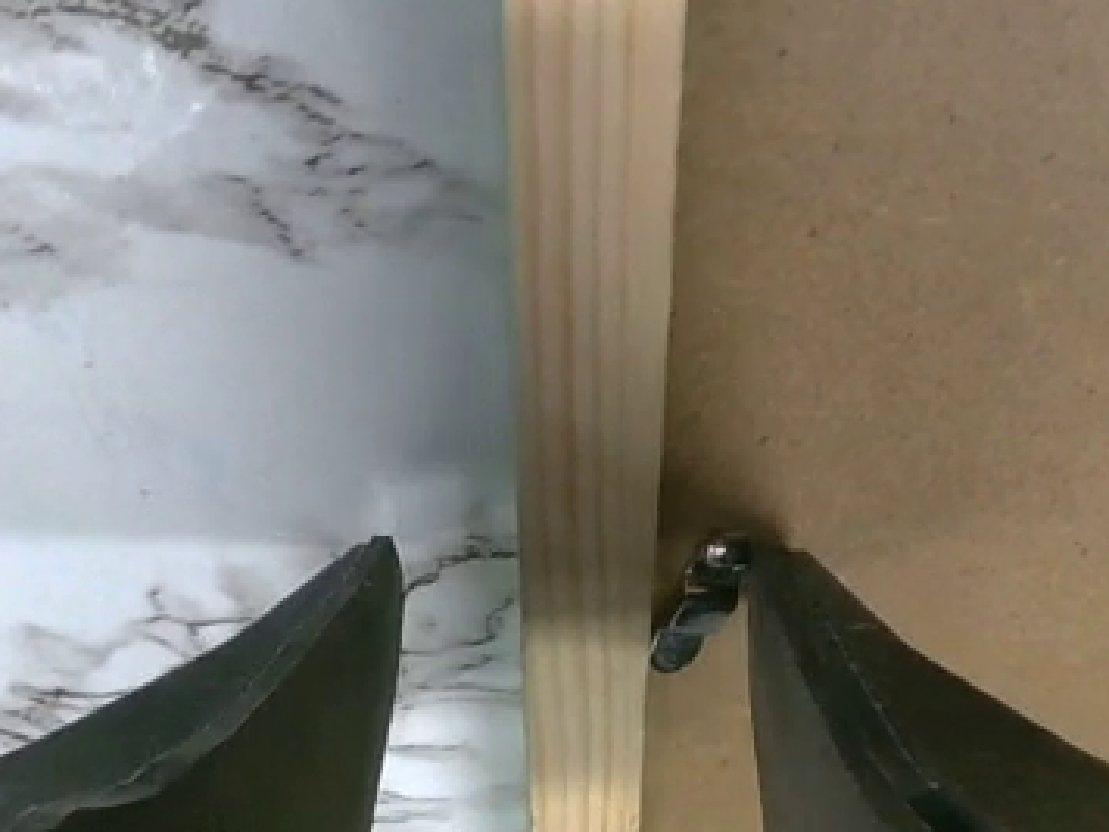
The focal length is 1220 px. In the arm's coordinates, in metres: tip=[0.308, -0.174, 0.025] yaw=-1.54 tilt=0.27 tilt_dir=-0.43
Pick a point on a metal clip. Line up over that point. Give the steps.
Metal clip: at (711, 584)
Spot straight below the gripper: (582, 580)
Error right in the picture ≈ 0.017 m
Error up in the picture ≈ -0.005 m
Picture right, in the arm's axes = (cos(yaw), sin(yaw)) = (cos(-1.54), sin(-1.54)) = (0.031, -1.000)
Picture up, in the arm's axes = (-sin(yaw), cos(yaw)) = (1.000, 0.031)
Move = error right × picture right + error up × picture up = 0.017 × (0.031, -1.000) + (-0.005) × (1.000, 0.031) = (-0.004, -0.017) m
Goal = tip + move = (0.308, -0.174) + (-0.004, -0.017) = (0.304, -0.191) m
Length of the move = √((-0.004)² + (-0.017)²) = 0.017 m
Lined up before moving (within 0.02 m)? 0.017 < 0.02, so yes
